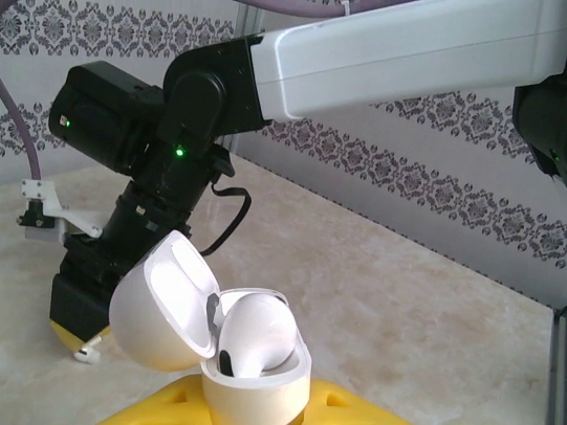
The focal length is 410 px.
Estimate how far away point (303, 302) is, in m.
0.501
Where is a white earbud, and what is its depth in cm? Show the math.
Pixel: (257, 335)
Endpoints: (219, 335), (296, 335)
Apparent size = 296 − 219 = 77 px
Physical size ≈ 1.5 cm
Distance = focal length × physical size ÷ apparent size = 410 × 1.5 ÷ 77 = 8.0 cm
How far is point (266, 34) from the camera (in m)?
0.257
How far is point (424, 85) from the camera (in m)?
0.252
